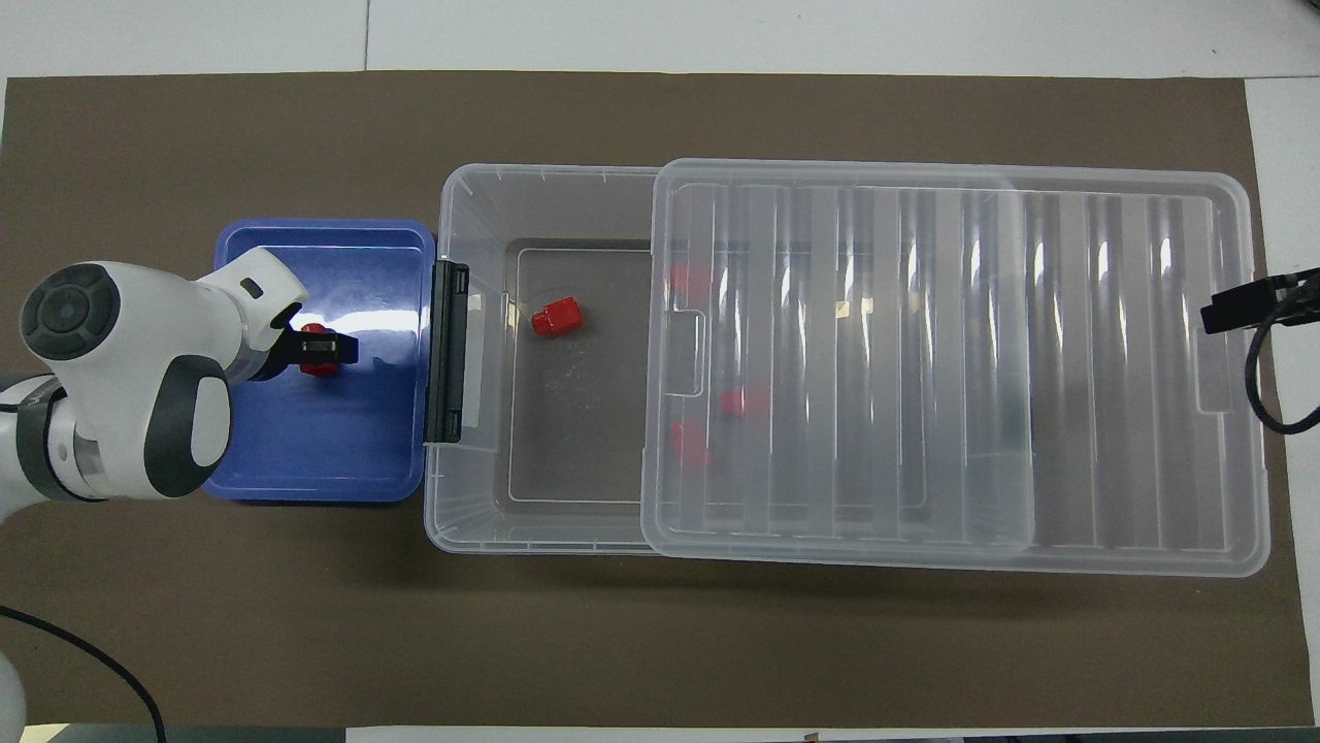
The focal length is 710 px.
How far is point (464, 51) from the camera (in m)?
0.910
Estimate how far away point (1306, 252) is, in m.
0.875
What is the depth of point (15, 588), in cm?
82.4
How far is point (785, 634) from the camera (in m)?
0.819
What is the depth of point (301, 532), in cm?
83.2
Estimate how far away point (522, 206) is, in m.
0.882
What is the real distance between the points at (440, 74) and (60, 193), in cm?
50.0
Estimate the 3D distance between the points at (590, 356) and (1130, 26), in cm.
82.0
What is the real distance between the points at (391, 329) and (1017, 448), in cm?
70.0
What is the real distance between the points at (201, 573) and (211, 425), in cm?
38.7
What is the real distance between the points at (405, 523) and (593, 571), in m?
0.230
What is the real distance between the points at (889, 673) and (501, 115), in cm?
82.1
